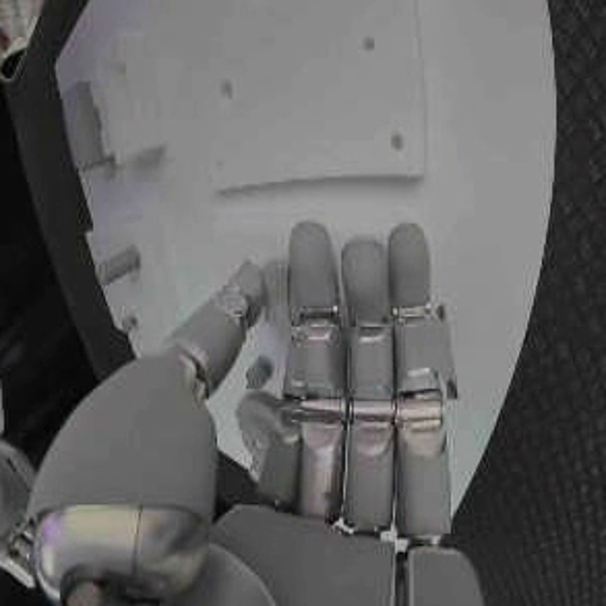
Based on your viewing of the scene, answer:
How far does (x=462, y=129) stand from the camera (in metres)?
0.093

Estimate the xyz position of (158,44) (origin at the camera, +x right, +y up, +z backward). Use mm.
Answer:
(-78, 128, -130)

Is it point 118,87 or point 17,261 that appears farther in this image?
point 17,261

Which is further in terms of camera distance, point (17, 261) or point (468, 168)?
point (17, 261)

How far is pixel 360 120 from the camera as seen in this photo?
0.339ft

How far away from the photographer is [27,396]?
80.4 cm

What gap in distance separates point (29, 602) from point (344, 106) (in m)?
1.089

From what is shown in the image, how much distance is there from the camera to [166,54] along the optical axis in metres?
0.132

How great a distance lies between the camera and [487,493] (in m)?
0.143

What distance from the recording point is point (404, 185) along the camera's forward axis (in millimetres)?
112

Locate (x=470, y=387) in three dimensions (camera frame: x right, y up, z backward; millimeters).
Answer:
(84, -30, -127)

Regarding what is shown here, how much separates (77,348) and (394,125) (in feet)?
4.611

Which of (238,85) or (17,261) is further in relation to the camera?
(17,261)

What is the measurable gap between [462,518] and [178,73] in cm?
29.0

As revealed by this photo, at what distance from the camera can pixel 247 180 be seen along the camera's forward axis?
0.139 m

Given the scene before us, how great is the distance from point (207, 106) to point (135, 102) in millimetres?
64

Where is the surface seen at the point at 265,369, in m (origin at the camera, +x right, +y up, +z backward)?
(-0.025, -0.035, -0.187)

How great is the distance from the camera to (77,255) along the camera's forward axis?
33.7 cm

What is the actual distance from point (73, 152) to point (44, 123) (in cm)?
21.2

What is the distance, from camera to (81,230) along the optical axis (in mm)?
294

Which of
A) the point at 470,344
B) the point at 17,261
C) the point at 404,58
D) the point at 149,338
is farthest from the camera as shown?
the point at 17,261

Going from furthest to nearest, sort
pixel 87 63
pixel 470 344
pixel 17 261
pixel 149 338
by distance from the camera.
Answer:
pixel 17 261, pixel 149 338, pixel 87 63, pixel 470 344

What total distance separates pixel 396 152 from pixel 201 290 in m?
0.153
